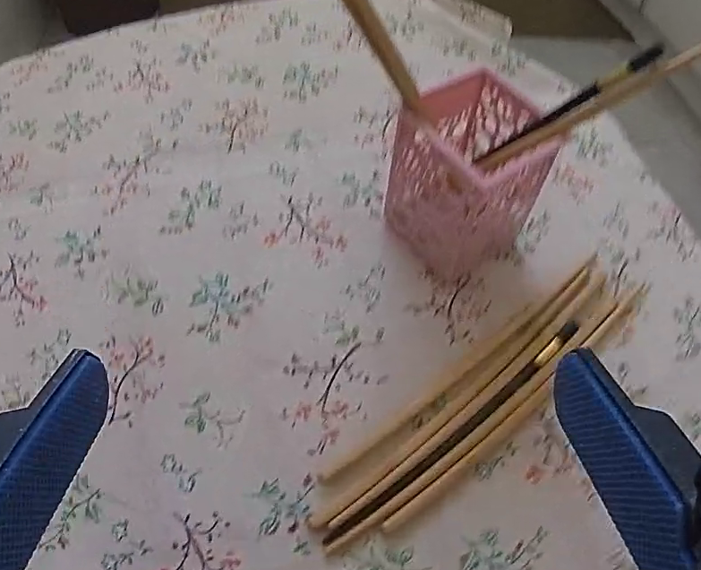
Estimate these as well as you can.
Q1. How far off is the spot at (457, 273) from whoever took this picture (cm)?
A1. 33.5 cm

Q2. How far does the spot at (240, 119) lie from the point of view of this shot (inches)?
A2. 16.1 in

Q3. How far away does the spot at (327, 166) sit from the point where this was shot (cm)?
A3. 38.9 cm

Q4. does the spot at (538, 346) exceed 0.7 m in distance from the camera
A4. no

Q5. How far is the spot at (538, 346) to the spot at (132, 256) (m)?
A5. 0.258 m

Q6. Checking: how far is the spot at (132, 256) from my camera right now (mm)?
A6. 336 mm

